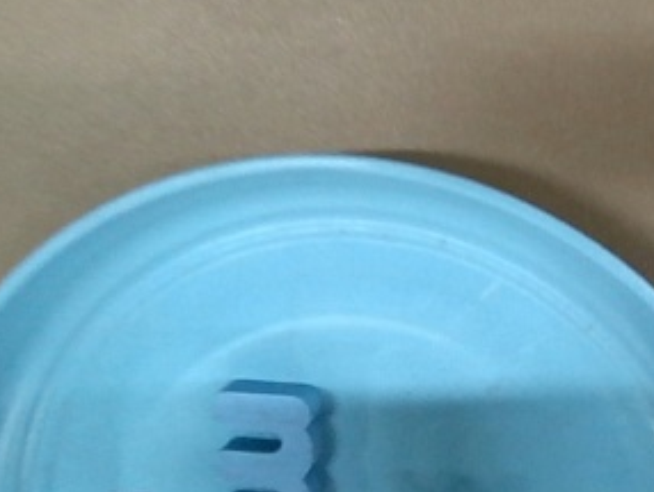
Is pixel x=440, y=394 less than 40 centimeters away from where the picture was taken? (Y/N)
Y
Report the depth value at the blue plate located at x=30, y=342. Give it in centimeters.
~21.5 centimeters
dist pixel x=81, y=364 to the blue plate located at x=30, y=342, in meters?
~0.013 meters
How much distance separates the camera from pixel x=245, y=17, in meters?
~0.203 meters
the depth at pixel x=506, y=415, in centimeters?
~20.2 centimeters
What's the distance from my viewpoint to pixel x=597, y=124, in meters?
~0.187 meters
